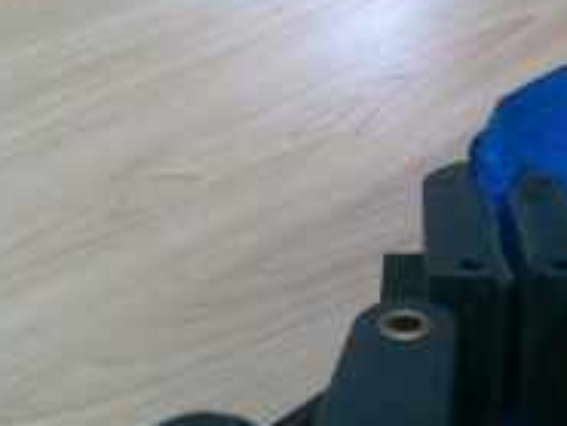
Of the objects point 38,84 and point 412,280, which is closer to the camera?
point 412,280

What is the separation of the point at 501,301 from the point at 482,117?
0.195 m

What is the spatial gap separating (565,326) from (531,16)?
260 mm

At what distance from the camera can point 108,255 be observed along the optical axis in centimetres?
23.9

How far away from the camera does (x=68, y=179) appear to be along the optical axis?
0.264m

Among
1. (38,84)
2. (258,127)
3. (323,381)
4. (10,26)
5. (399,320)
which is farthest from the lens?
(10,26)

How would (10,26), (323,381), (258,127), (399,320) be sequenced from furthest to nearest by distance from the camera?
(10,26) > (258,127) > (323,381) > (399,320)

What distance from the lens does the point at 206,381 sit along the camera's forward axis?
0.204 meters

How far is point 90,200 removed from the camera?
0.256 metres

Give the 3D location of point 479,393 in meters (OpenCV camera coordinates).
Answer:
(0.023, 0.022, 0.078)

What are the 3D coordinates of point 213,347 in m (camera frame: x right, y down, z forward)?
(-0.020, 0.040, 0.211)

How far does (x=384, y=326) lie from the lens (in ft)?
0.237

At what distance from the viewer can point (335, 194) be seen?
0.796 feet

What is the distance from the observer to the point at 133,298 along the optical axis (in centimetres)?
22.7

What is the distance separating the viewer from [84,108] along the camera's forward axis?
11.40 inches

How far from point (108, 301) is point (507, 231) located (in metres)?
0.161

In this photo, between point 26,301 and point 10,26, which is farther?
point 10,26

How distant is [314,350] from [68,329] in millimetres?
76

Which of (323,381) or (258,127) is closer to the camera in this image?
(323,381)

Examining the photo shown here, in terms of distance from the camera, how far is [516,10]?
0.301 metres

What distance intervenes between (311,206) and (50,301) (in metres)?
0.088

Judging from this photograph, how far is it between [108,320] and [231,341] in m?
0.040

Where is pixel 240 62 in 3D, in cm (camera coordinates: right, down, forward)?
(-1.7, -6.6, 29.7)
